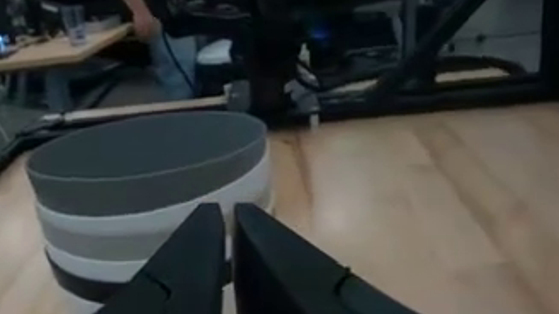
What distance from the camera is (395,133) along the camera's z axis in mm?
707

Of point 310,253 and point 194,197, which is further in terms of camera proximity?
point 194,197

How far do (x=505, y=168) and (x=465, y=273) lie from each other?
203 mm

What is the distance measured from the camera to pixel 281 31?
709 millimetres

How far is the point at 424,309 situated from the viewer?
0.39 m

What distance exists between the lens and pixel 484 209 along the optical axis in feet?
1.70

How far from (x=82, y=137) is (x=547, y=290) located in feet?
1.11

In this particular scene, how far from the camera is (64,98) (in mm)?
2433

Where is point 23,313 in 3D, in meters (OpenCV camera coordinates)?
(-0.195, 0.120, 0.399)

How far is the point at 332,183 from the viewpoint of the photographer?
58.6 centimetres

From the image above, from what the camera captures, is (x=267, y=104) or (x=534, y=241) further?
(x=267, y=104)

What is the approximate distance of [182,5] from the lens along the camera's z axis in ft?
2.77

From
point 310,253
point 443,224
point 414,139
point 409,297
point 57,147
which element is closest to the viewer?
point 310,253

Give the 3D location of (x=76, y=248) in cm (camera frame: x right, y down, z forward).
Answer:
(-11.6, 5.2, 30.2)

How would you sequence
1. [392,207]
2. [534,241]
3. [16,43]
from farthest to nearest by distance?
[16,43] > [392,207] > [534,241]

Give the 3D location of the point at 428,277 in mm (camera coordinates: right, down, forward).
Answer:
(104, 87, 425)

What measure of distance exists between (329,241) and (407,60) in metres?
0.37

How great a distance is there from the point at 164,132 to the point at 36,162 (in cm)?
10.2

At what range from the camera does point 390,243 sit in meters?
0.47

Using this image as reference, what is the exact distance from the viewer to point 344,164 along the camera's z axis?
0.63 meters

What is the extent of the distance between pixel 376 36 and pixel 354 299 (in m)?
2.76

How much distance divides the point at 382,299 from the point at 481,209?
0.47 metres

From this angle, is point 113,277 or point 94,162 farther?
point 94,162
